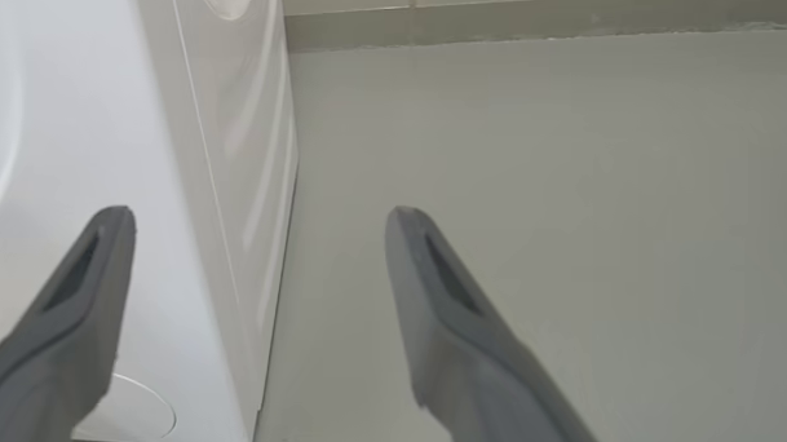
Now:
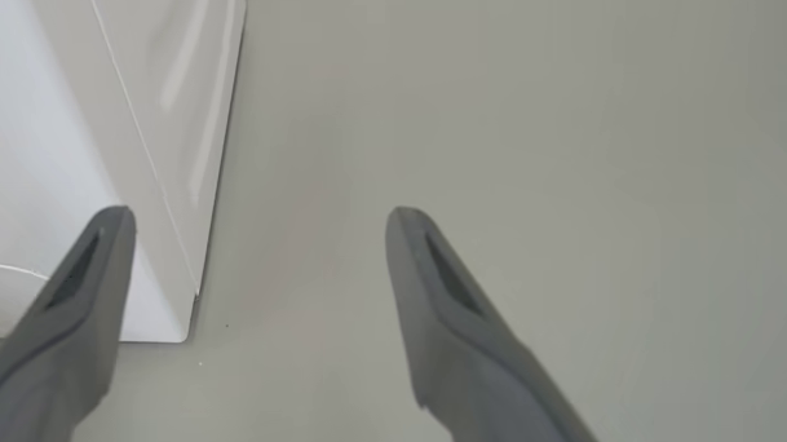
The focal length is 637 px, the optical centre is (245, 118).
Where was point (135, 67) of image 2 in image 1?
[229, 213]
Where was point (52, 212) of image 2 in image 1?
[161, 327]
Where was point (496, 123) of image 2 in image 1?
[524, 269]
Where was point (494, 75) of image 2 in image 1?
[520, 226]
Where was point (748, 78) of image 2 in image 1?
[748, 236]
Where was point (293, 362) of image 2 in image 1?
out of view
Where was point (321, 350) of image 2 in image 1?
out of view
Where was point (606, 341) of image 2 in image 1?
out of view
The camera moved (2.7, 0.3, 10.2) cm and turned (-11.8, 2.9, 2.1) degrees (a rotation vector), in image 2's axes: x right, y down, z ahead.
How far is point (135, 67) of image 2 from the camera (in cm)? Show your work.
In image 1: (229, 213)
Lens distortion: small
Without the rotation = (229, 213) rotated by (11.8, -2.9, -2.1) degrees = (198, 82)
Disparity in x = 198 - 135 = 63 px
Pixels from centre = 198 - 245 = -47 px
Depth = (focal length · move right - pixels from centre · move ahead) / disparity = (637 · 2.7 - (-47) · 10.2) / 63 = (1719.9 - (-479.4)) / 63 = 2199.3 / 63 = 34.9 cm
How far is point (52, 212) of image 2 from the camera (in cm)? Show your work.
In image 1: (161, 327)
Lens distortion: small
Without the rotation = (161, 327) rotated by (11.8, -2.9, -2.1) degrees = (137, 193)
Disparity in x = 137 - 52 = 85 px
Pixels from centre = 137 - 245 = -108 px
Depth = (focal length · move right - pixels from centre · move ahead) / disparity = (637 · 2.7 - (-108) · 10.2) / 85 = (1719.9 - (-1101.6)) / 85 = 2821.5 / 85 = 33.2 cm
